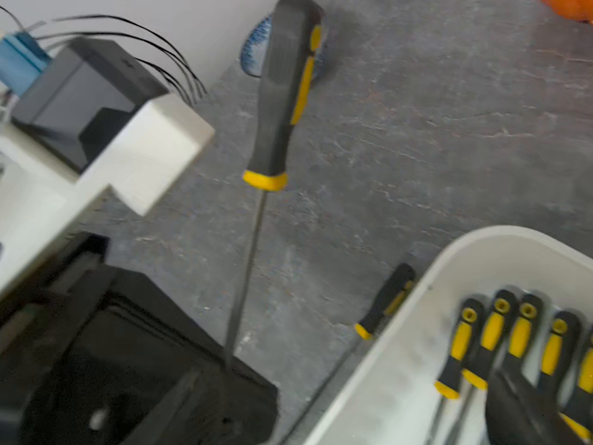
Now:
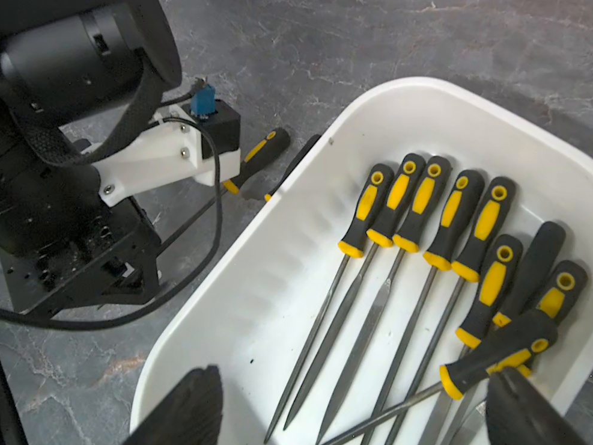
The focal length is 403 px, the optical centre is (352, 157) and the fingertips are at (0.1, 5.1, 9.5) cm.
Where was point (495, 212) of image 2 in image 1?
out of view
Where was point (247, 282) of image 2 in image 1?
[350, 426]
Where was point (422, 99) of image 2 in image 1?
[515, 246]
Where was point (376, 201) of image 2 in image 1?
[470, 340]
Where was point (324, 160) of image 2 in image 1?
[423, 304]
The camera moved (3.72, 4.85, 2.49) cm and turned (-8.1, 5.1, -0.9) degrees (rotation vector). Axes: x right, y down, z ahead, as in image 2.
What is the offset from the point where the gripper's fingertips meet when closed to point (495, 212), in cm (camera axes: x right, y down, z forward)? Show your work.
Match in image 1: out of view, so can't triangulate
Estimated depth: about 23.6 cm
Right of the camera: about 8.4 cm
Down from the camera: about 3.0 cm
From the fingertips = (right, down, depth) - fingertips = (8.4, 3.0, 23.6) - (0.1, 5.1, 9.5) = (8.3, -2.1, 14.1) cm
Between the fingers? no
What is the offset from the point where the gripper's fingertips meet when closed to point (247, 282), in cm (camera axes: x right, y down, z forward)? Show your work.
Match in image 1: (350, 426)
Lens distortion: small, but non-square pixels can throw off triangulation
Estimated depth: about 23.9 cm
Right of the camera: about -6.2 cm
Down from the camera: about 6.9 cm
From the fingertips = (right, down, depth) - fingertips = (-6.2, 6.9, 23.9) - (0.1, 5.1, 9.5) = (-6.3, 1.8, 14.4) cm
Between the fingers? no
